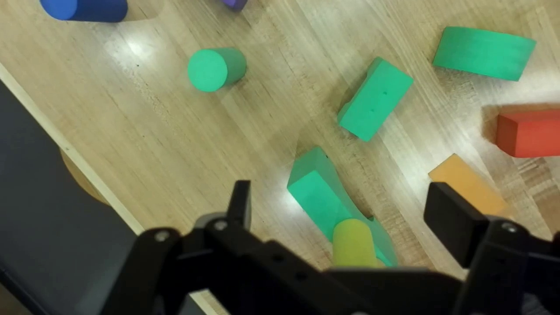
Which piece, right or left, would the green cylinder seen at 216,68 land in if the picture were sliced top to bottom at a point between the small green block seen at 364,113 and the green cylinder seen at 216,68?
left

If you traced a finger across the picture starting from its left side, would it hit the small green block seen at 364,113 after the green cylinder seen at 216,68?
yes

